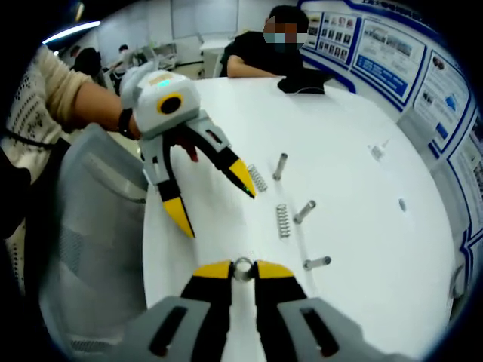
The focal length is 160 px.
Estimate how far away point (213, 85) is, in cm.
51.4
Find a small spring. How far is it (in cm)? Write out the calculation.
Position in the image: (259, 181)
Edges: (249, 165), (264, 190)
Size in pixels = √((264 − 249)² + (190 − 165)²) = 29 px
Actual size ≈ 5.2 cm
Distance from the camera = focal length × actual size ÷ size in pixels = 160 × 5.2 ÷ 29 = 28.7 cm
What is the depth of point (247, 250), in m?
0.214
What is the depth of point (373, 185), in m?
0.291
